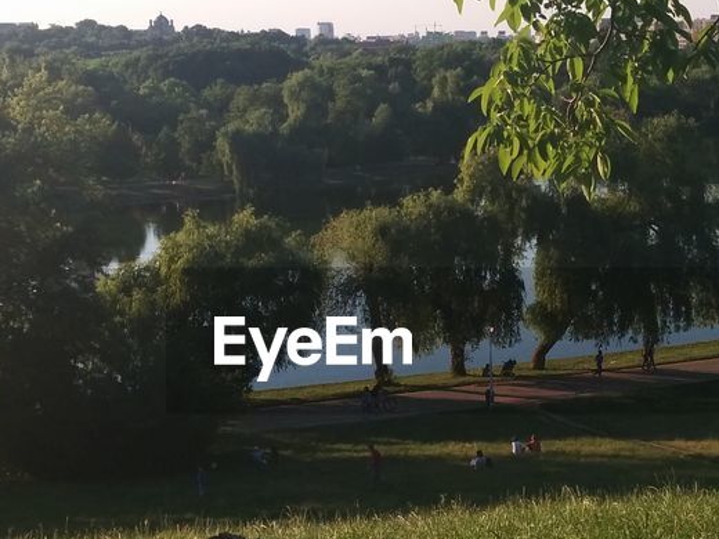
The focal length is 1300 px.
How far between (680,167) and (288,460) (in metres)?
16.3

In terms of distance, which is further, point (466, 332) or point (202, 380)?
point (466, 332)

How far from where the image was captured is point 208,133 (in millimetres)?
78426

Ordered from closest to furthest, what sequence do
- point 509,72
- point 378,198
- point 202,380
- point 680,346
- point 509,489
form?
point 509,72
point 509,489
point 202,380
point 680,346
point 378,198

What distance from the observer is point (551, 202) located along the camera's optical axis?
37.1 m

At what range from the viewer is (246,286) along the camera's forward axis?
35.4m

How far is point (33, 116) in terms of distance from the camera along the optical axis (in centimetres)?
3123

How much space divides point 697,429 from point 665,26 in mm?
24355

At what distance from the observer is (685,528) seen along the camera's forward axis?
6549 millimetres

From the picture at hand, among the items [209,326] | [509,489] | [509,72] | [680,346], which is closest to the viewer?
[509,72]

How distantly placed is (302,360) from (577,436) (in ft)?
41.4

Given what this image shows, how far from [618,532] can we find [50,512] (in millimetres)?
19495

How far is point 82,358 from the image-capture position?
28.9 metres

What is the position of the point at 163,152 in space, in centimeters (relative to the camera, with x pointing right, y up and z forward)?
(-1141, 679, 7743)

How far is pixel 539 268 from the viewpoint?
37386 mm

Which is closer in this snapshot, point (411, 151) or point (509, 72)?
point (509, 72)

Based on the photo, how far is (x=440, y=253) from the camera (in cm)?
3735

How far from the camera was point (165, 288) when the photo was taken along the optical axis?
114 feet

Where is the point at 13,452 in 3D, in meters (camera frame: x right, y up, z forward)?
(-7.61, -4.06, 28.92)

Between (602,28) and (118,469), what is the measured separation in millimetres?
23994

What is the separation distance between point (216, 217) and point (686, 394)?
36868 mm

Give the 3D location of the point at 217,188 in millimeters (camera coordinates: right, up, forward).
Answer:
(-8104, 4602, 75746)

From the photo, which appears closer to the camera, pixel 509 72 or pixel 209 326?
pixel 509 72
